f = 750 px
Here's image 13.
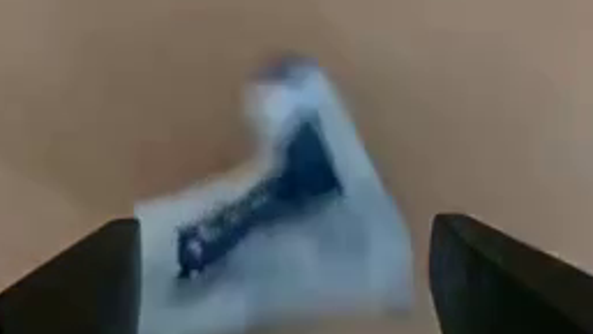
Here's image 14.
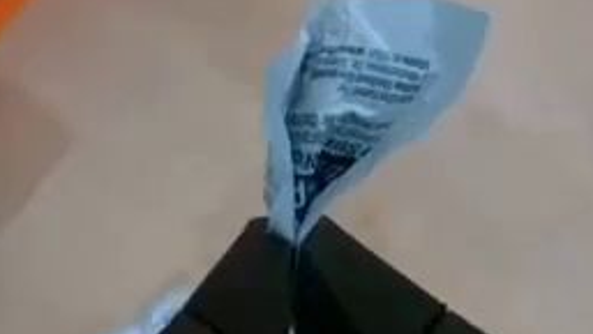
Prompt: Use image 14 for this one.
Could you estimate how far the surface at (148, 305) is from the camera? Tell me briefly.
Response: 259 mm from the camera.

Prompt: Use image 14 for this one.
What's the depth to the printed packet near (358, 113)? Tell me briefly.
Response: About 105 mm.

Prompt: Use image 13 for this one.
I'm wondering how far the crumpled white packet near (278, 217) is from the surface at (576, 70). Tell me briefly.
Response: roughly 54 mm

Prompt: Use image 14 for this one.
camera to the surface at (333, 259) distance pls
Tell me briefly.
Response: 89 mm from the camera.

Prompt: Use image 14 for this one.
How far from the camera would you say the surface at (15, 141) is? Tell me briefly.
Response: The surface at (15, 141) sits about 232 mm away.

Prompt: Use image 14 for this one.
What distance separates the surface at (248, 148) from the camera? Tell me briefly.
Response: It's roughly 245 mm from the lens.

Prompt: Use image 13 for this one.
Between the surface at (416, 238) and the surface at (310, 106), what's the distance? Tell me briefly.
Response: roughly 30 mm

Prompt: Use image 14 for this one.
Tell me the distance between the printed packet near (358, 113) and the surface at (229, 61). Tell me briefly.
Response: Estimated: 136 mm.

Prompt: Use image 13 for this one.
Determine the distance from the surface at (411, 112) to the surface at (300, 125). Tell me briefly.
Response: It comes to 20 mm.

